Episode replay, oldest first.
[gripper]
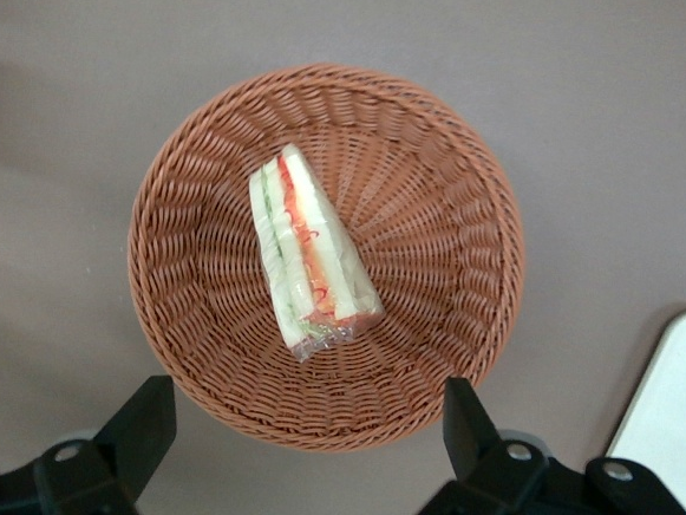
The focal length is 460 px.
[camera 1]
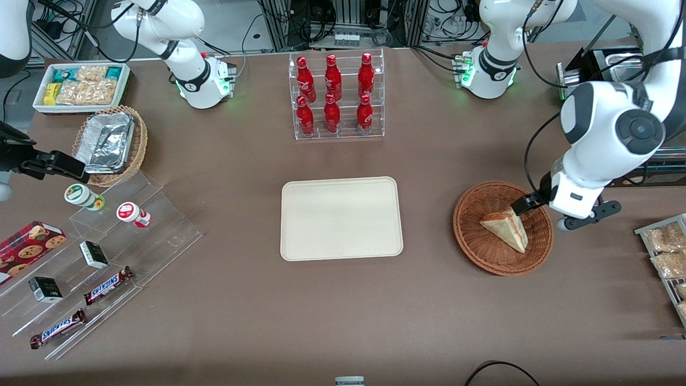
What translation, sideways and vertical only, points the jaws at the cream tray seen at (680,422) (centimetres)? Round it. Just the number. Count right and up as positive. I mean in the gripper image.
(31, -15)
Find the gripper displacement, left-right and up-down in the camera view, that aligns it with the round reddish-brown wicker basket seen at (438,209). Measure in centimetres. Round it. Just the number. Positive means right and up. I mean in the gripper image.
(9, 4)
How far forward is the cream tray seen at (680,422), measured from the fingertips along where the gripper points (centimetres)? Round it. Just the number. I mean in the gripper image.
22
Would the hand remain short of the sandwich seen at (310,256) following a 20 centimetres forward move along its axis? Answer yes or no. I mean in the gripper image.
no
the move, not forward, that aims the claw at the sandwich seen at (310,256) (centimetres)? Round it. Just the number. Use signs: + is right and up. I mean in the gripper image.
(-1, 2)
